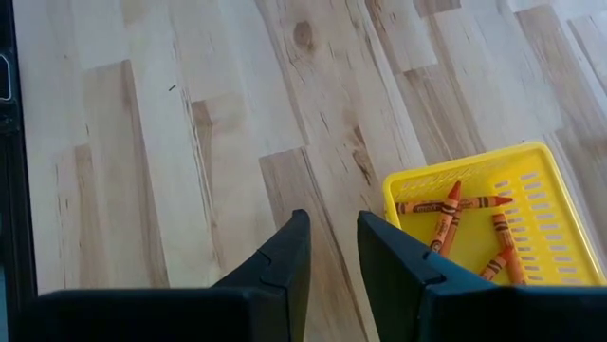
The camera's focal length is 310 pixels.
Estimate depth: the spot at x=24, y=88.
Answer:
roughly 26.4 centimetres
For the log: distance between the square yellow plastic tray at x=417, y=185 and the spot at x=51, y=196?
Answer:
roughly 28.3 centimetres
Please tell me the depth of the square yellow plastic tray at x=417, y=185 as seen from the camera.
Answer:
roughly 20.9 centimetres
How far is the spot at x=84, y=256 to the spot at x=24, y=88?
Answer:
roughly 15.9 centimetres
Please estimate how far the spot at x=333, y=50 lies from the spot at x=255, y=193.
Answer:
roughly 14.5 centimetres
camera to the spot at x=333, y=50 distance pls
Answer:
roughly 27.6 centimetres
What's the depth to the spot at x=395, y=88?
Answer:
roughly 26.9 centimetres
